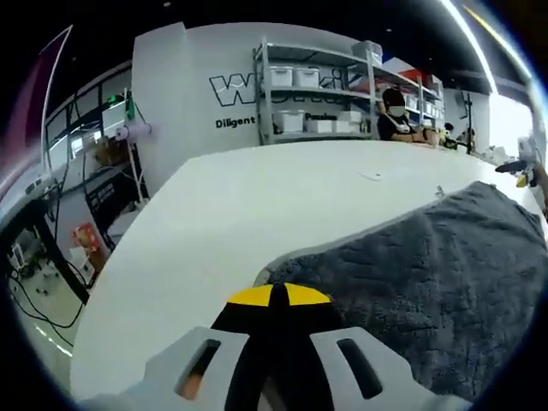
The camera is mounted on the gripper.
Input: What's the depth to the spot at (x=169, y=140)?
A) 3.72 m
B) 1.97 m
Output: B
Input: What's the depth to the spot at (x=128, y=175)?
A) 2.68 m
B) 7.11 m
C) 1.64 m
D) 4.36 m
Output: C
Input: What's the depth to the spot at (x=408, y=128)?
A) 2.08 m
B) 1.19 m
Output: B
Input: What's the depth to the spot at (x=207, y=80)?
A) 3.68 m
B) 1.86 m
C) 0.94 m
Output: B
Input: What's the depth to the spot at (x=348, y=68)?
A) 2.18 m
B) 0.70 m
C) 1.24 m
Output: A
